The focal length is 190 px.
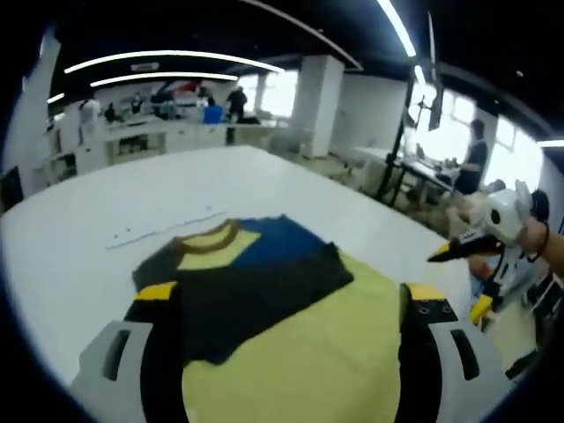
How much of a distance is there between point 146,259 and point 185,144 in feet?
6.748

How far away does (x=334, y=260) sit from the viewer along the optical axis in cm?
31.9

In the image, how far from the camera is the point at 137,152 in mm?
2941

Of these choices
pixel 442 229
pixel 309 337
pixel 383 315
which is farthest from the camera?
pixel 442 229

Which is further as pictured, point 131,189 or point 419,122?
point 419,122

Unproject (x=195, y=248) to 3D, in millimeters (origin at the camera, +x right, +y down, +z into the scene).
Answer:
(-159, 68, 286)

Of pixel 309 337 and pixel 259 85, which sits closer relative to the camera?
pixel 309 337

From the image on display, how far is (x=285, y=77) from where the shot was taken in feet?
14.022

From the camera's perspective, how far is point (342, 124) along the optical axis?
438.0 cm

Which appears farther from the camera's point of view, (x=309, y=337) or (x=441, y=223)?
(x=441, y=223)

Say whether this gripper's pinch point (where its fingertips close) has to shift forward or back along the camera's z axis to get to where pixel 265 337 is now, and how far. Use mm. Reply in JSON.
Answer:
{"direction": "forward", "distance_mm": 59}

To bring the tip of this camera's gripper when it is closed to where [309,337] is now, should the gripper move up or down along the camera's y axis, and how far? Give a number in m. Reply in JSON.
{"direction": "down", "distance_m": 0.108}

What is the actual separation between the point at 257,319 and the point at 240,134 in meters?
3.496

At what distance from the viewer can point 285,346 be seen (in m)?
0.177

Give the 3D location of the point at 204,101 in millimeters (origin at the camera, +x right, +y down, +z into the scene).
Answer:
(-2227, -2795, 3981)

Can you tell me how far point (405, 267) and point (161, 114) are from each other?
5.658 meters

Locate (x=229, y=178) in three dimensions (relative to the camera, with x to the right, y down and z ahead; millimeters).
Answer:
(-194, -99, 587)

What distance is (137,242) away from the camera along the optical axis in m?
0.264

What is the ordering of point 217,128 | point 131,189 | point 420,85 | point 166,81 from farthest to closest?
point 166,81, point 420,85, point 217,128, point 131,189

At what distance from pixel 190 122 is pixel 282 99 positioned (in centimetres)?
314.9

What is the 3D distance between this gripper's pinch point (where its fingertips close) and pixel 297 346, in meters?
0.125

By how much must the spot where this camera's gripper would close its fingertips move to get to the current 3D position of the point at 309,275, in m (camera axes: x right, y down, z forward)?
(0.035, 0.055, 0.158)

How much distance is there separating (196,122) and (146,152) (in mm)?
1932

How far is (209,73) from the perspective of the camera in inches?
167.92

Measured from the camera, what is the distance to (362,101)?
151.90 inches

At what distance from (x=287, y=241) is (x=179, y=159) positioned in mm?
657

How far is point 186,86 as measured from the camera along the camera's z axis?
4046 millimetres
